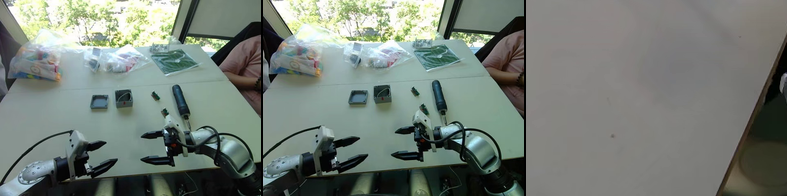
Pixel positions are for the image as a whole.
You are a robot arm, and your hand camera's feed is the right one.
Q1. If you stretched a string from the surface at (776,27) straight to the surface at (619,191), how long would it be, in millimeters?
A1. 176

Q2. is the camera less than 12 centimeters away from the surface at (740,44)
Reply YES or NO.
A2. NO

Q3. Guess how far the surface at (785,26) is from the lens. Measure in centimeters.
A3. 27.8

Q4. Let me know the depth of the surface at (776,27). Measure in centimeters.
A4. 27.2

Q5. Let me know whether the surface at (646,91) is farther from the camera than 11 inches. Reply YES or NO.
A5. NO

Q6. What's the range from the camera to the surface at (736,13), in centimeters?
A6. 25.7

